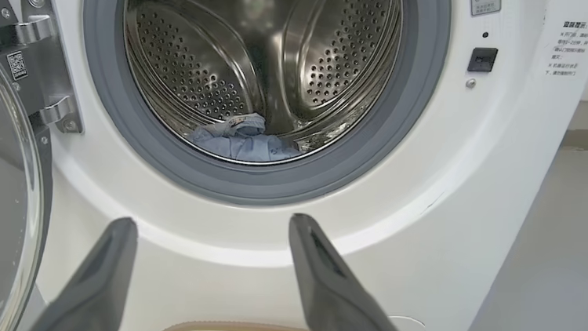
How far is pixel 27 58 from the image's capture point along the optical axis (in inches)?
10.64

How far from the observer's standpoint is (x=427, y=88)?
375mm

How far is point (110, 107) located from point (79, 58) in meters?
0.052

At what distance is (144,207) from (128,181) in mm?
36

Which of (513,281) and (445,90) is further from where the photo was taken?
(513,281)

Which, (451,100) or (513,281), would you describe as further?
(513,281)

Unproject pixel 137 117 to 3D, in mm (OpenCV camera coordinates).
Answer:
(-151, -47, 356)

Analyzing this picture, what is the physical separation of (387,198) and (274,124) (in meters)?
0.198

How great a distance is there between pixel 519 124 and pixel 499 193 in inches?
3.00

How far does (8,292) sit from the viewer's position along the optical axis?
0.203m

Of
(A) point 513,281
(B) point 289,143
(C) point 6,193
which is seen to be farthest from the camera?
(A) point 513,281

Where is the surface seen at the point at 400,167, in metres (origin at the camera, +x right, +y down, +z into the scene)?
(0.105, 0.002, 0.417)

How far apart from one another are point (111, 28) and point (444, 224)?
1.254 feet

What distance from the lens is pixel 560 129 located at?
392 millimetres

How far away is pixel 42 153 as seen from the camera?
0.971 feet

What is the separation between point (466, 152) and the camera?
0.406 m

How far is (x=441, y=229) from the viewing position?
441 millimetres

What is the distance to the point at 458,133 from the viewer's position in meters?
0.400

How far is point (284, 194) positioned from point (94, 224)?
21.0 cm

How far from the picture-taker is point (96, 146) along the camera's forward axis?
36.4 centimetres

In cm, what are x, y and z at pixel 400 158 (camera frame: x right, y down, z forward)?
(10.4, -0.6, 41.3)

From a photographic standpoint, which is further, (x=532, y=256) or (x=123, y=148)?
(x=532, y=256)

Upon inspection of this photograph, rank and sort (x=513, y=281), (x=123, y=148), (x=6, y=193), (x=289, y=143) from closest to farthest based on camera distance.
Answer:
(x=6, y=193) → (x=123, y=148) → (x=289, y=143) → (x=513, y=281)
